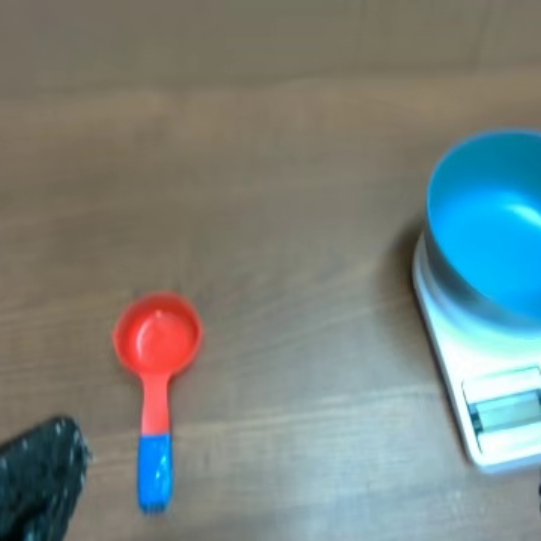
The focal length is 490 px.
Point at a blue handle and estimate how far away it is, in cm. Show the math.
Position in the image: (157, 444)
Edges: (155, 435), (155, 511)
Size in pixels = 511 − 435 = 76 px
Real size ≈ 5.0 cm
Distance = focal length × real size / size in pixels = 490 × 5.0 / 76 = 32.2 cm
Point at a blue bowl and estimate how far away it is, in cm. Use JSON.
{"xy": [540, 232], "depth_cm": 42.9}
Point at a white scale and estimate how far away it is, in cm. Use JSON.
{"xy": [520, 370], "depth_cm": 38.5}
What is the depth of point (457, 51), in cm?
56.2
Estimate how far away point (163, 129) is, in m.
0.52
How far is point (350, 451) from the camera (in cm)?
36.8
